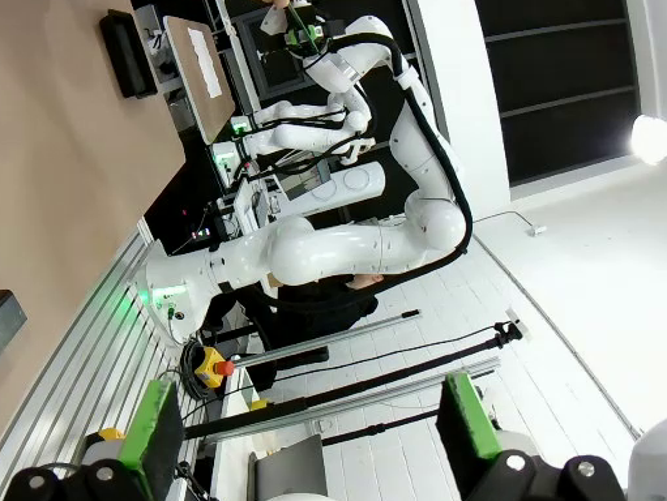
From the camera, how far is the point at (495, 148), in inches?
The camera is 196.2 inches from the point at (495, 148).
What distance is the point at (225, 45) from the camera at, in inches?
Close to 158.8 inches.
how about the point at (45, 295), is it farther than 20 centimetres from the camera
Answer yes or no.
yes
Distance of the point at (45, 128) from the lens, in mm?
Maybe 494 millimetres.
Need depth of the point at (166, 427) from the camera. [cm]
It's about 12.2 centimetres away.
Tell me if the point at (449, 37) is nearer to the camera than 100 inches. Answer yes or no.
no
